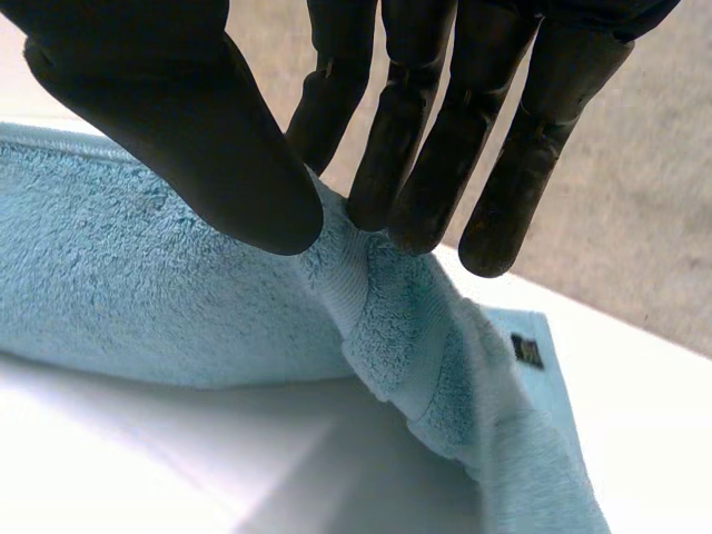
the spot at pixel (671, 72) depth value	509 millimetres
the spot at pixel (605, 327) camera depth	571 millimetres
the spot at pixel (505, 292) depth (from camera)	577 millimetres
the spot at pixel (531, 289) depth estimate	612 millimetres
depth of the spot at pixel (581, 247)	598 millimetres
